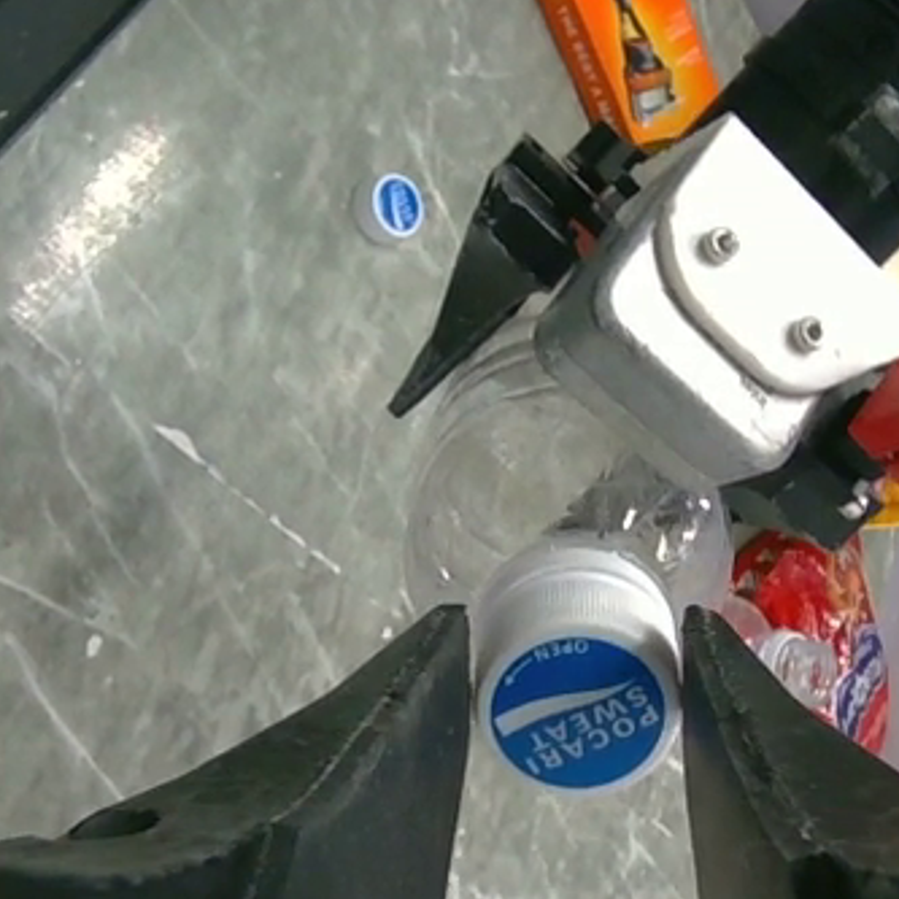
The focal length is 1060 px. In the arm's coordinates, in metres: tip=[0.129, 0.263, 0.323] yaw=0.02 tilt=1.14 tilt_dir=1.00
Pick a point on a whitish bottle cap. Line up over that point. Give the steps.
Whitish bottle cap: at (573, 624)
Spot straight below the gripper: (570, 630)
Error right in the image: about -0.004 m
Error up in the image: about 0.002 m
Image right, in the arm's axes = (cos(yaw), sin(yaw)) = (cos(0.02), sin(0.02)) = (1.000, 0.020)
Image up, in the arm's axes = (-sin(yaw), cos(yaw)) = (-0.020, 1.000)
Move = error right * image right + error up * image up = -0.004 * (1.000, 0.020) + 0.002 * (-0.020, 1.000) = (-0.004, 0.002) m
New position = tip + move = (0.129, 0.263) + (-0.004, 0.002) = (0.125, 0.265) m
Distance to move = sqrt((-0.004)^2 + 0.002^2) = 0.004 m
Lined up before the move (within 0.02 m)? 0.004 < 0.02, so yes
